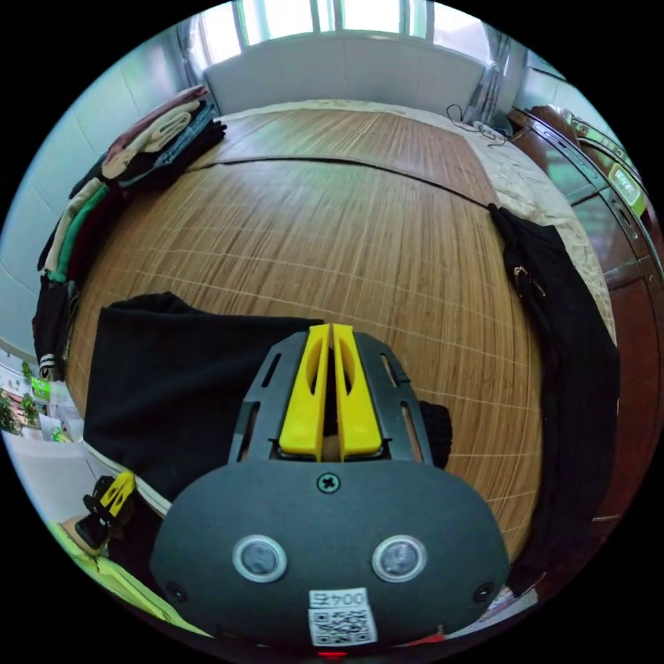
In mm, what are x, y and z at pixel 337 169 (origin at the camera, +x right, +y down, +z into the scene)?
(5, -339, 304)

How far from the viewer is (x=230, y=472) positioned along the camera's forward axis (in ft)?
0.15

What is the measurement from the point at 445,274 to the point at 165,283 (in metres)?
0.44

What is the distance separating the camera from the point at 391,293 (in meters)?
0.23

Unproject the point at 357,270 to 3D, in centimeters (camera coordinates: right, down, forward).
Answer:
(2.9, -8.6, 23.9)

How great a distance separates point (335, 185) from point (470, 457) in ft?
1.53

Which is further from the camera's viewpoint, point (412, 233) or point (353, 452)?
point (412, 233)

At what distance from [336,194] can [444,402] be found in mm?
357

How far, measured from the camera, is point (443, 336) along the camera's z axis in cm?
21.5

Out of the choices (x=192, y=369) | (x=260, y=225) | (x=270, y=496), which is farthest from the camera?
(x=260, y=225)

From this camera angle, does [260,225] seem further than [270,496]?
Yes

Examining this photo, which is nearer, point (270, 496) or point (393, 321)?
point (270, 496)

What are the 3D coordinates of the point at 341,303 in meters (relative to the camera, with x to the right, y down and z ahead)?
(0.007, -0.040, 0.226)

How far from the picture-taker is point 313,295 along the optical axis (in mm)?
230

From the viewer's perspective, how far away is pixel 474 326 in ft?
0.71

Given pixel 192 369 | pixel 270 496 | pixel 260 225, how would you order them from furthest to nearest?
pixel 260 225
pixel 192 369
pixel 270 496

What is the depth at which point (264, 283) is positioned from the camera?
237 mm

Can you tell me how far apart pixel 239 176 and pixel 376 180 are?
303 millimetres

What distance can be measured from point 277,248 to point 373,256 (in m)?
0.14

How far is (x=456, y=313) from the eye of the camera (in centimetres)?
22.3

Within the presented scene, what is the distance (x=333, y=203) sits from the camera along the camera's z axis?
0.903ft

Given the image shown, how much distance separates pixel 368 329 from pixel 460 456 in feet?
0.63

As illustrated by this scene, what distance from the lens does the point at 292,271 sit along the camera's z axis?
9.47 inches
